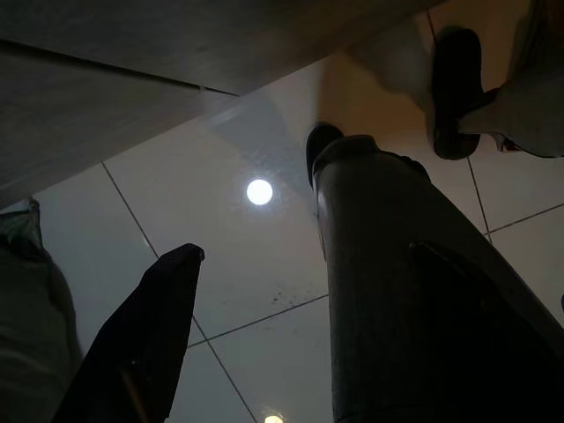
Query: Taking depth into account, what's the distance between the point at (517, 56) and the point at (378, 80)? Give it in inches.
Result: about 8.2 inches
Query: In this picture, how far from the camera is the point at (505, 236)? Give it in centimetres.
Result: about 61.5 centimetres
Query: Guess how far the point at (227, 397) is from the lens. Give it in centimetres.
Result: about 71.7 centimetres
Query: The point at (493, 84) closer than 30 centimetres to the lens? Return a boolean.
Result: false
